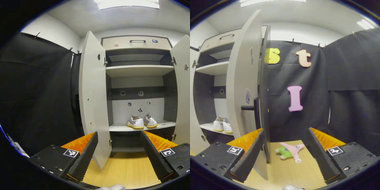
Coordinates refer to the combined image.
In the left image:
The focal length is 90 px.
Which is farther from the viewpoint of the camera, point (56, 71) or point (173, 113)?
point (56, 71)

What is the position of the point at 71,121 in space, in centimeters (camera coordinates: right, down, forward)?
(-33.0, 37.2, 102.4)

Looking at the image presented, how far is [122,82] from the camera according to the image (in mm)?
708

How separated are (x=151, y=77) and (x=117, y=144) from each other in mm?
716

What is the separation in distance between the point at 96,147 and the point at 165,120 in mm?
636

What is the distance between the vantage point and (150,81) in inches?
24.32

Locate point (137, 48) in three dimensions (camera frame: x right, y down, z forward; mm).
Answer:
(249, -357, 425)

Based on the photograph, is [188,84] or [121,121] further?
[121,121]

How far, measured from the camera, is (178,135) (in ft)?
0.81

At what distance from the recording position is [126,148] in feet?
1.49

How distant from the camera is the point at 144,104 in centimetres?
63.4

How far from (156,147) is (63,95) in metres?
1.04

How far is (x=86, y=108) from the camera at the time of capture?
280 millimetres

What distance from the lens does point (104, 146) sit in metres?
0.37

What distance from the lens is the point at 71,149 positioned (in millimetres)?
83

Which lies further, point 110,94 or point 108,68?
point 110,94

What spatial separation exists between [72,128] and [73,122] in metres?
0.09
